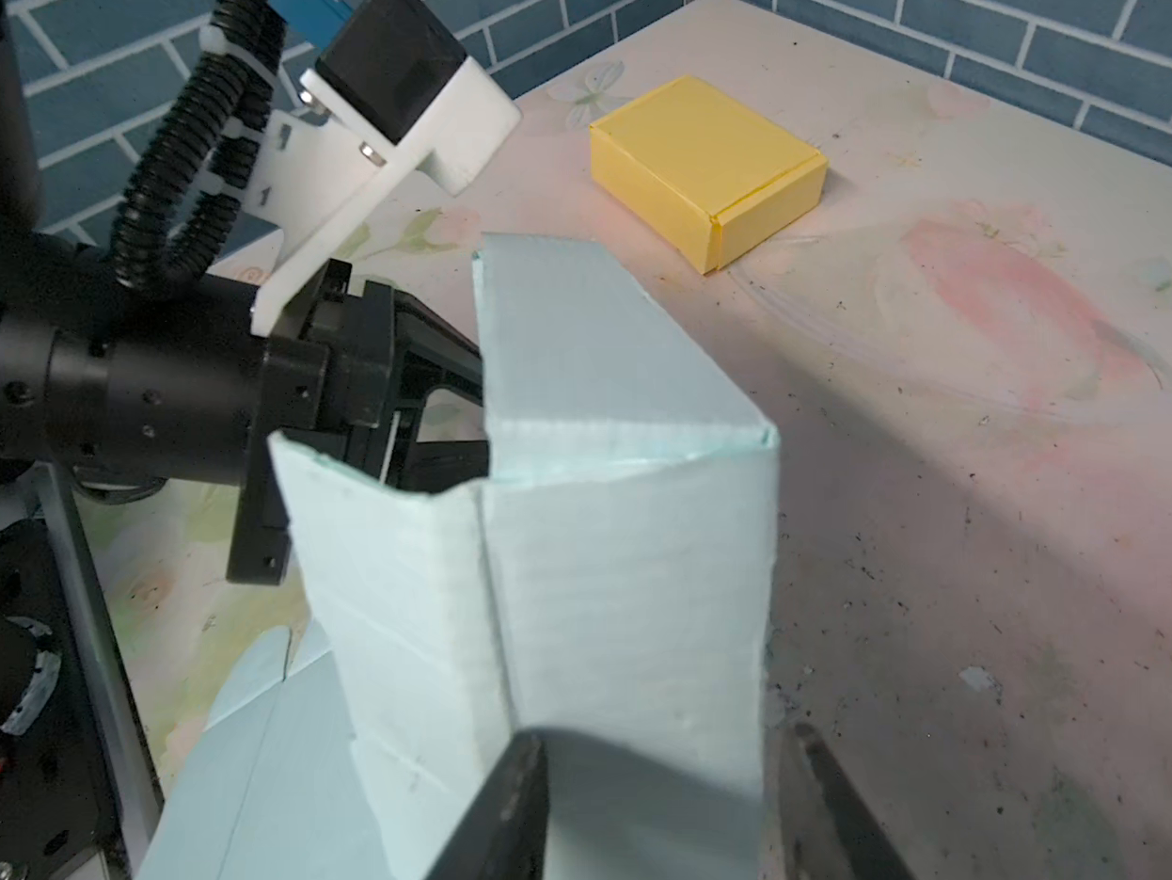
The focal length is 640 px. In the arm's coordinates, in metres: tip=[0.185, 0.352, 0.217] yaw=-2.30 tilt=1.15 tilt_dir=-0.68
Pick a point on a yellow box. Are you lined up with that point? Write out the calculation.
Yellow box: pixel (708, 172)
Where the gripper would land if lowered straight down: (645, 762)
Gap right in the picture ≈ 0.028 m
Gap up in the picture ≈ 0.379 m
Picture right, in the arm's axes = (cos(yaw), sin(yaw)) = (cos(-2.30), sin(-2.30)) = (-0.666, -0.746)
Picture up, in the arm's axes = (-sin(yaw), cos(yaw)) = (0.746, -0.666)
Move = gap right × picture right + gap up × picture up = 0.028 × (-0.666, -0.746) + 0.379 × (0.746, -0.666) = (0.264, -0.273) m
Goal = tip + move = (0.185, 0.352) + (0.264, -0.273) = (0.449, 0.079) m
Distance to move = √(0.264² + (-0.273)²) = 0.380 m
Lined up (within 0.02 m)? 0.380 ≥ 0.02, so no
